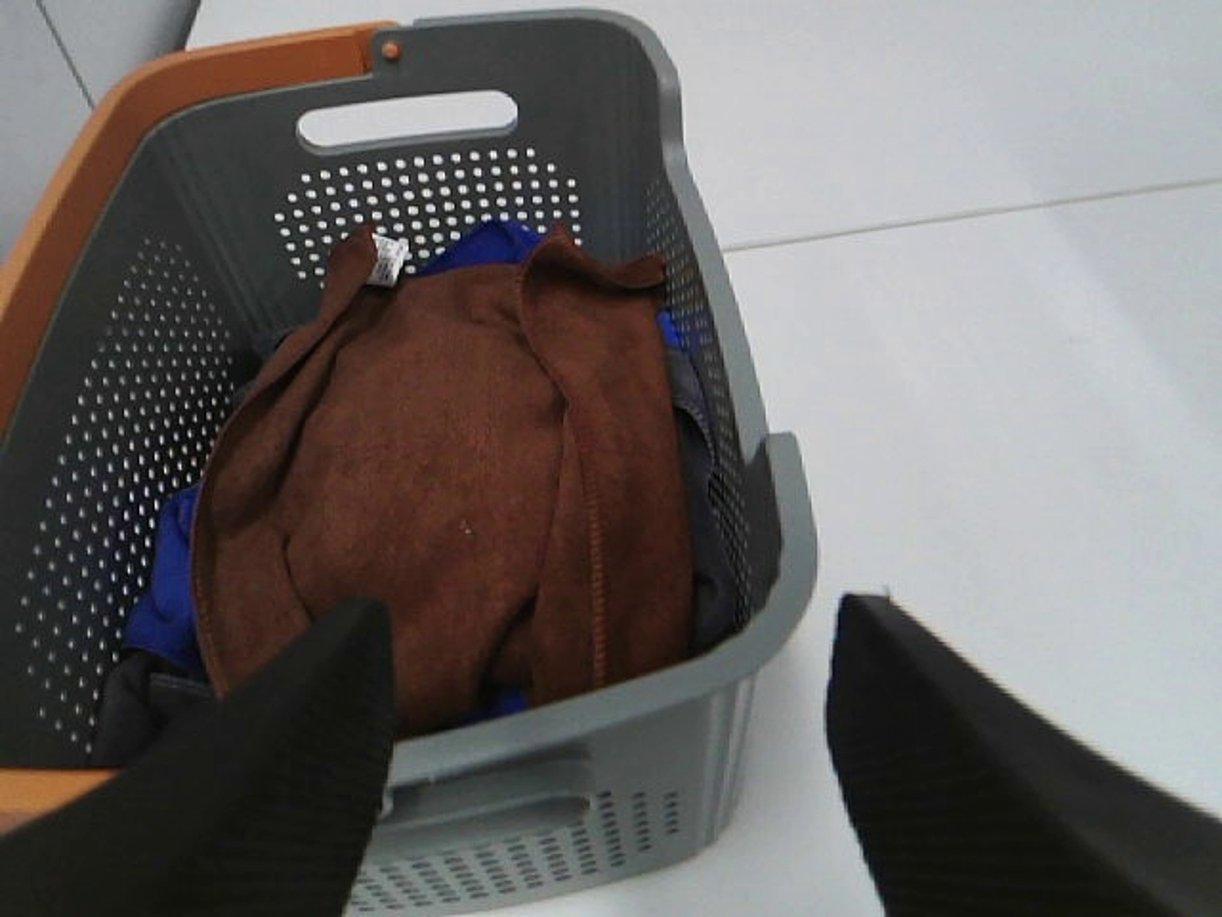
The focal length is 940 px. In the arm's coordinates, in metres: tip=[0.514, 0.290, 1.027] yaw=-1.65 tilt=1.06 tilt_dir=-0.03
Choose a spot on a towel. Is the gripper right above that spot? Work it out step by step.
Towel: pixel (442, 495)
Spot straight below the gripper: below the image
Gap right in the image ≈ -0.070 m
Gap up in the image ≈ 0.147 m
Image right, in the arm's axes = (cos(yaw), sin(yaw)) = (cos(-1.65), sin(-1.65)) = (-0.079, -0.997)
Image up, in the arm's axes = (-sin(yaw), cos(yaw)) = (0.997, -0.079)
Move = gap right × image right + gap up × image up = -0.070 × (-0.079, -0.997) + 0.147 × (0.997, -0.079) = (0.152, 0.058) m
New position = tip + move = (0.514, 0.290) + (0.152, 0.058) = (0.666, 0.348) m
Distance to move = √(0.152² + 0.058²) = 0.163 m
Lined up (within 0.02 m)? 0.163 ≥ 0.02, so no
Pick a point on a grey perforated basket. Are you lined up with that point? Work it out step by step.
Grey perforated basket: pixel (573, 113)
Spot straight below the gripper: below the image
Gap right in the image ≈ -0.026 m
Gap up in the image ≈ 0.390 m
Image right, in the arm's axes = (cos(yaw), sin(yaw)) = (cos(-1.65), sin(-1.65)) = (-0.079, -0.997)
Image up, in the arm's axes = (-sin(yaw), cos(yaw)) = (0.997, -0.079)
Move = gap right × image right + gap up × image up = -0.026 × (-0.079, -0.997) + 0.390 × (0.997, -0.079) = (0.391, -0.005) m
New position = tip + move = (0.514, 0.290) + (0.391, -0.005) = (0.905, 0.285) m
Distance to move = √(0.391² + (-0.005)²) = 0.391 m
Lined up (within 0.02 m)? 0.391 ≥ 0.02, so no
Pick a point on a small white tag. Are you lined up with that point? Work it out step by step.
Small white tag: pixel (386, 258)
Spot straight below the gripper: below the image
Gap right in the image ≈ -0.133 m
Gap up in the image ≈ 0.345 m
Image right, in the arm's axes = (cos(yaw), sin(yaw)) = (cos(-1.65), sin(-1.65)) = (-0.079, -0.997)
Image up, in the arm's axes = (-sin(yaw), cos(yaw)) = (0.997, -0.079)
Move = gap right × image right + gap up × image up = -0.133 × (-0.079, -0.997) + 0.345 × (0.997, -0.079) = (0.354, 0.105) m
New position = tip + move = (0.514, 0.290) + (0.354, 0.105) = (0.868, 0.395) m
Distance to move = √(0.354² + 0.105²) = 0.369 m
Lined up (within 0.02 m)? 0.369 ≥ 0.02, so no
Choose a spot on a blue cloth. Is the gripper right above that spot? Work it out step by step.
Blue cloth: pixel (478, 245)
Spot straight below the gripper: below the image
Gap right in the image ≈ -0.086 m
Gap up in the image ≈ 0.367 m
Image right, in the arm's axes = (cos(yaw), sin(yaw)) = (cos(-1.65), sin(-1.65)) = (-0.079, -0.997)
Image up, in the arm's axes = (-sin(yaw), cos(yaw)) = (0.997, -0.079)
Move = gap right × image right + gap up × image up = -0.086 × (-0.079, -0.997) + 0.367 × (0.997, -0.079) = (0.373, 0.057) m
New position = tip + move = (0.514, 0.290) + (0.373, 0.057) = (0.887, 0.347) m
Distance to move = √(0.373² + 0.057²) = 0.377 m
Lined up (within 0.02 m)? 0.377 ≥ 0.02, so no
